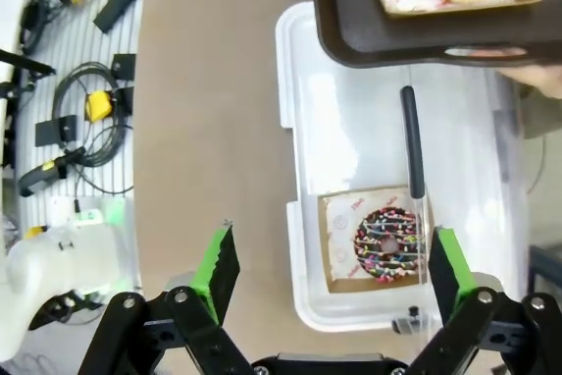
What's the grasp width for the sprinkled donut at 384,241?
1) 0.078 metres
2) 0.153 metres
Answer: 1)
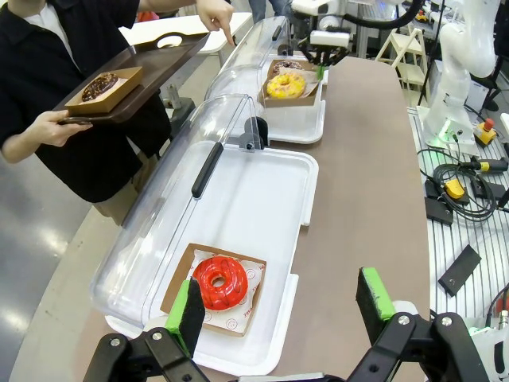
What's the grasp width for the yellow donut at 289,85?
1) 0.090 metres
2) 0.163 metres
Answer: 1)
